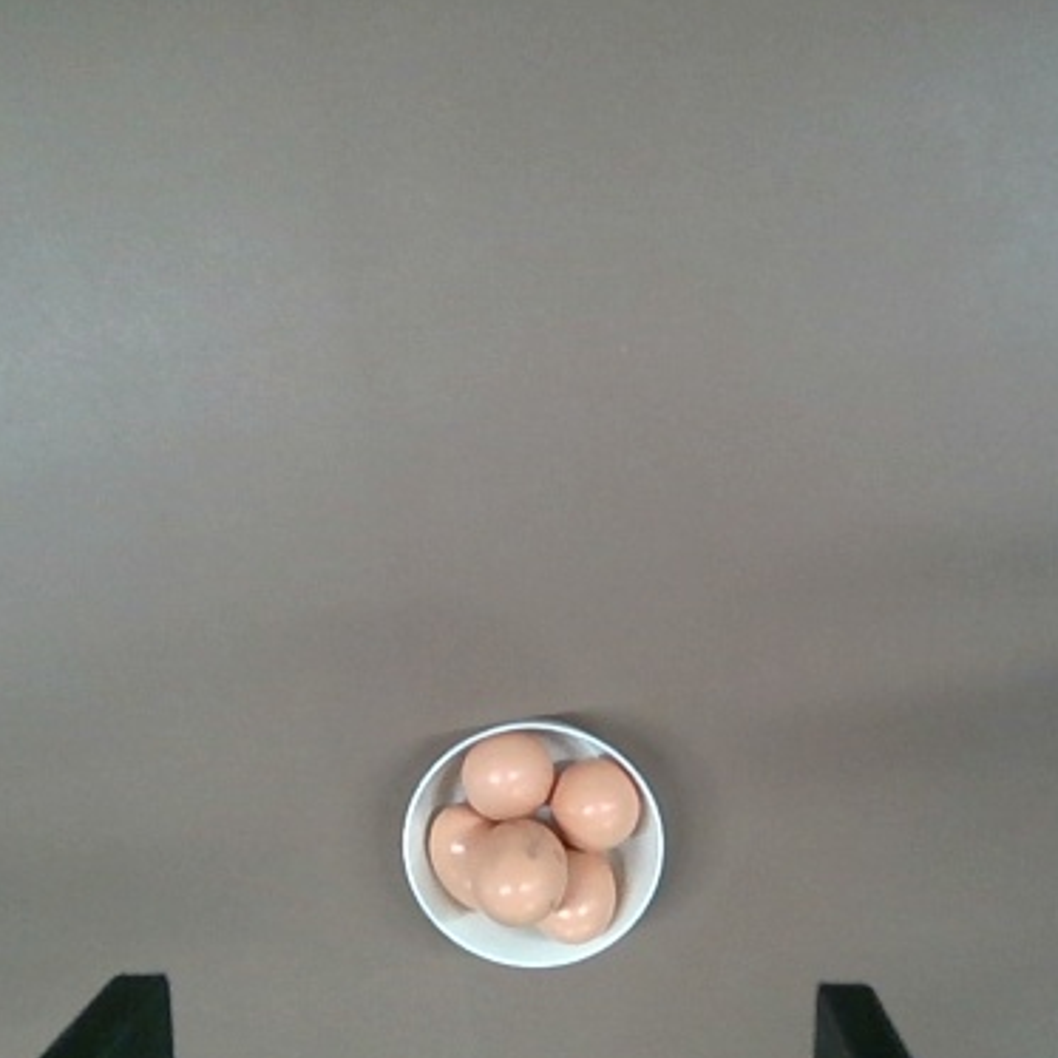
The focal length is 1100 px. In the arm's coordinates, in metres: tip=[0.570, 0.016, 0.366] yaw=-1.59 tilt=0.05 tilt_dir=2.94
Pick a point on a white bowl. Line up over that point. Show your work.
White bowl: pixel (429, 886)
Spot straight below the gripper: (550, 607)
Error right in the picture ≈ -0.058 m
Error up in the picture ≈ -0.125 m
Picture right, in the arm's axes = (cos(yaw), sin(yaw)) = (cos(-1.59), sin(-1.59)) = (-0.019, -1.000)
Picture up, in the arm's axes = (-sin(yaw), cos(yaw)) = (1.000, -0.019)
Move = error right * picture right + error up * picture up = -0.058 * (-0.019, -1.000) + (-0.125) * (1.000, -0.019) = (-0.124, 0.060) m
Goal = tip + move = (0.570, 0.016) + (-0.124, 0.060) = (0.446, 0.076) m
Distance to move = sqrt((-0.124)^2 + 0.060^2) = 0.138 m
Lined up before moving (within 0.02 m)? 0.138 >= 0.02, so no
